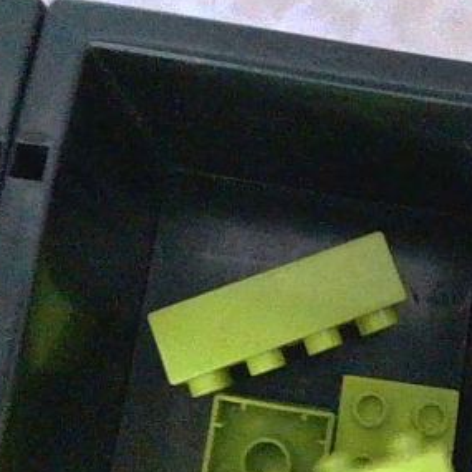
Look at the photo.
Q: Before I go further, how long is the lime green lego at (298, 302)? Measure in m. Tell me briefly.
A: 0.063 meters end to end.
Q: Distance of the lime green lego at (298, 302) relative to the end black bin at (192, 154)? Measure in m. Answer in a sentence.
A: It's about 0.055 meters.
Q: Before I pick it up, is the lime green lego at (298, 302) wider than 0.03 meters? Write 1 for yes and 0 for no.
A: 0
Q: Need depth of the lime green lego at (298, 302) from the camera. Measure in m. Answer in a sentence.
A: I'd estimate 0.166 meters.
